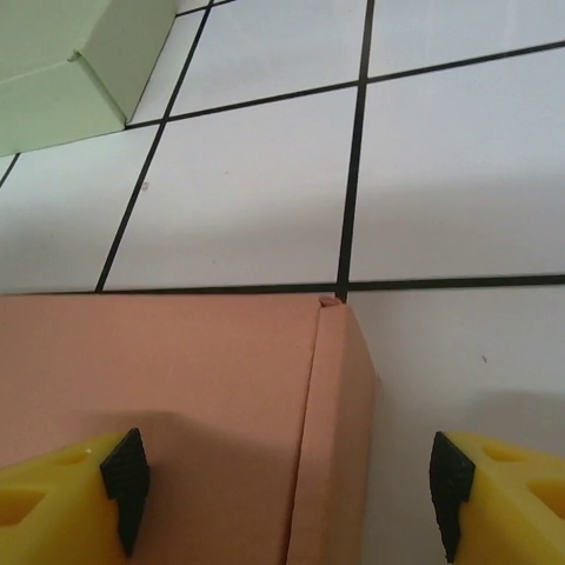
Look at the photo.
How far away is the pale green box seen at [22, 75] from the hand's fingertips? In millimeters, please.

The fingertips are 224 millimetres from the pale green box.

